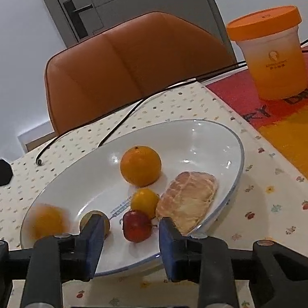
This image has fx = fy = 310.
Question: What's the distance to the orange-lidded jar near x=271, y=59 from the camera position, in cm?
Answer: 33.8 cm

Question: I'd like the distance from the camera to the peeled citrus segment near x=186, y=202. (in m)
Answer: 0.232 m

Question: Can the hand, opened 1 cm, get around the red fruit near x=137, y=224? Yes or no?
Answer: No

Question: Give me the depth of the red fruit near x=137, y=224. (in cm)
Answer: 23.2 cm

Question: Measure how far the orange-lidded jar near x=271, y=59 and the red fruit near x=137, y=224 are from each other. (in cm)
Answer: 26.1 cm

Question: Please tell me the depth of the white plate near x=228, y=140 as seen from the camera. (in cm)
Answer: 25.5 cm

